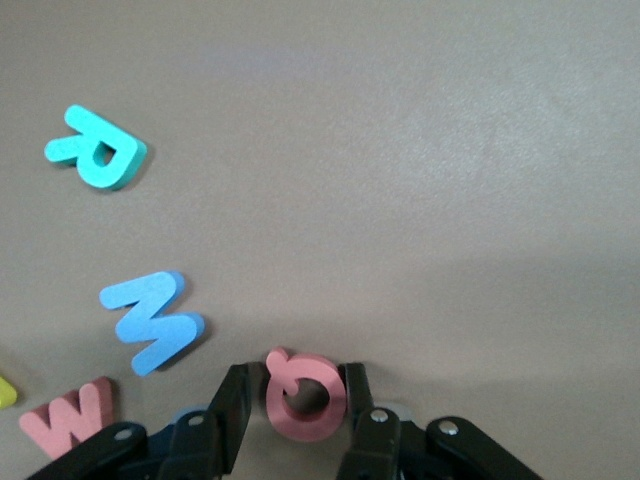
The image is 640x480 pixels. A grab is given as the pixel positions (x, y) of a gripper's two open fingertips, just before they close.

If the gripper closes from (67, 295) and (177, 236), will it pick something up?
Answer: No

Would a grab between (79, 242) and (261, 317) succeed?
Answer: No

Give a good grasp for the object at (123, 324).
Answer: [[66, 273], [246, 353]]

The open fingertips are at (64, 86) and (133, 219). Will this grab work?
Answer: Yes

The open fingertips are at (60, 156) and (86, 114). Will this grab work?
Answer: No

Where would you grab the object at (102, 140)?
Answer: [[73, 201], [130, 103]]

